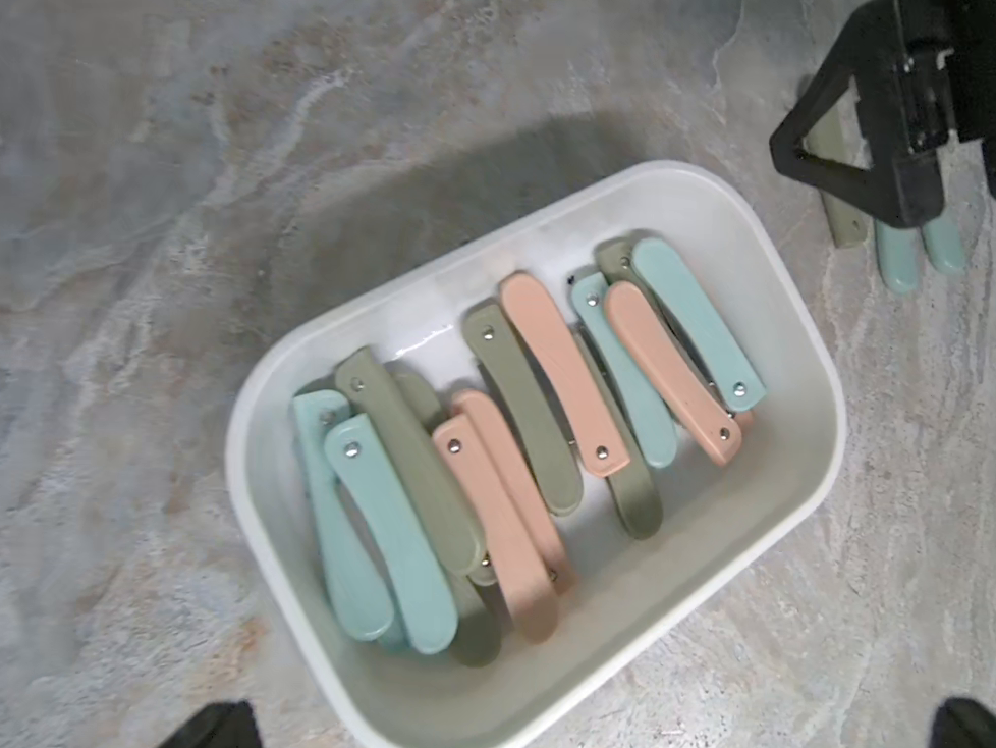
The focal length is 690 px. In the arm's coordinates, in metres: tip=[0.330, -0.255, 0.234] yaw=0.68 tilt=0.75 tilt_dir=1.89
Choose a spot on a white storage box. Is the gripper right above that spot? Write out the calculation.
White storage box: pixel (438, 715)
Where the gripper would land: (433, 583)
Gap right in the picture: about 0.003 m
Gap up in the picture: about -0.045 m
Picture right, in the arm's axes = (cos(yaw), sin(yaw)) = (cos(0.68), sin(0.68)) = (0.778, 0.629)
Picture up, in the arm's axes = (-sin(yaw), cos(yaw)) = (-0.629, 0.778)
Move = gap right * picture right + gap up * picture up = 0.003 * (0.778, 0.629) + (-0.045) * (-0.629, 0.778) = (0.031, -0.033) m
Target = tip + move = (0.330, -0.255) + (0.031, -0.033) = (0.361, -0.288) m
Distance to move = sqrt(0.031^2 + (-0.033)^2) = 0.045 m
Lined up (within 0.02 m)? 0.045 >= 0.02, so no
